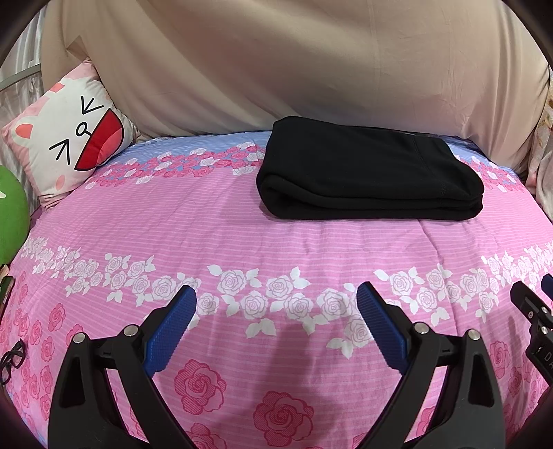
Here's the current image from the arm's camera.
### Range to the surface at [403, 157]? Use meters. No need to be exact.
0.24 meters

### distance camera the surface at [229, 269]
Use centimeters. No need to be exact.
18 centimeters

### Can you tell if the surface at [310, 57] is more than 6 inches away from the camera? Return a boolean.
true

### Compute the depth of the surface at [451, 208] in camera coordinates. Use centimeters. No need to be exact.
20 centimeters

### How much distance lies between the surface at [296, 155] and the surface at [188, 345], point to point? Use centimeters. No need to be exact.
21 centimeters

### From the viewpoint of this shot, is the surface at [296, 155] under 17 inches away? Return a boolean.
true

